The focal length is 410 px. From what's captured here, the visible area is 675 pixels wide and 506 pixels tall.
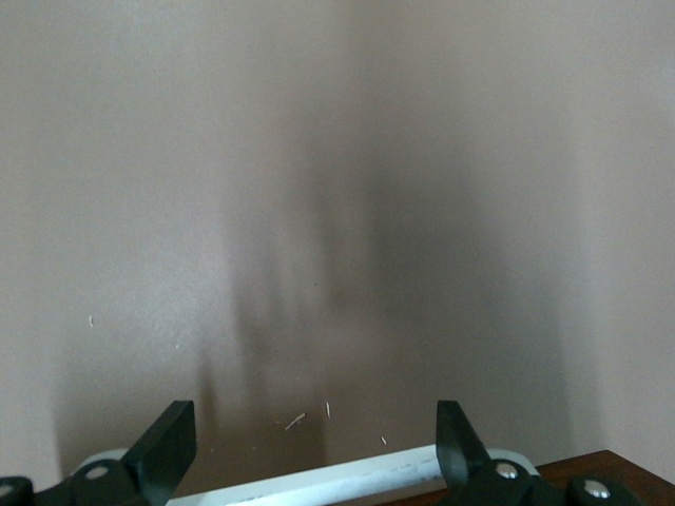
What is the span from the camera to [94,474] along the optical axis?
0.10 m

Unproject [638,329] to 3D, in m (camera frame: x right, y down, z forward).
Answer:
(0.238, 0.057, 0.323)

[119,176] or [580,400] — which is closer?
[119,176]

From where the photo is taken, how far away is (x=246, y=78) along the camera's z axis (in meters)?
0.28

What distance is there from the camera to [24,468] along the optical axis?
0.835 ft

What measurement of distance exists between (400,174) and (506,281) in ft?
0.37

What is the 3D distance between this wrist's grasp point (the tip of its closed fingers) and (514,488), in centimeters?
8.6

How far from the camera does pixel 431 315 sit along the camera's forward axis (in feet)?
0.98

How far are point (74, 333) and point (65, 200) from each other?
85mm

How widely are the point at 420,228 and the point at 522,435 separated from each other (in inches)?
6.92

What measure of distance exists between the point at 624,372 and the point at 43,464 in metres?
0.42

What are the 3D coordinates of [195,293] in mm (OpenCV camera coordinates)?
(-97, 24, 272)

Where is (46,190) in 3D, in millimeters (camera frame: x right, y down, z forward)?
(-187, -43, 258)

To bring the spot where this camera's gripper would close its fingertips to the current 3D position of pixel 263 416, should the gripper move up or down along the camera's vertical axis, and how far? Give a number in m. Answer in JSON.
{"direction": "down", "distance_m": 0.046}

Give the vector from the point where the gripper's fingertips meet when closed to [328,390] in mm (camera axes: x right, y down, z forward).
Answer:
(2, 31, 121)

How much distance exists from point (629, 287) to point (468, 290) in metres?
0.14

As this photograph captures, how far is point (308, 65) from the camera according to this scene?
0.939 feet

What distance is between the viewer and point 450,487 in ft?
0.41

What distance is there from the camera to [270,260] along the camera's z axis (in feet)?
0.92

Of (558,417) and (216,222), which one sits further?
(558,417)

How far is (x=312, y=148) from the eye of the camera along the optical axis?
11.26 inches

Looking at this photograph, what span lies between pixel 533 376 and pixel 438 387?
0.250 feet

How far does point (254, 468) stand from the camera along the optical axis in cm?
27.6

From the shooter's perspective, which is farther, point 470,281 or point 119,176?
point 470,281

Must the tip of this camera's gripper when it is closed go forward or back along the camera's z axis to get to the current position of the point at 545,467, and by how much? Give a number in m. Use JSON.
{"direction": "forward", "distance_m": 0.040}
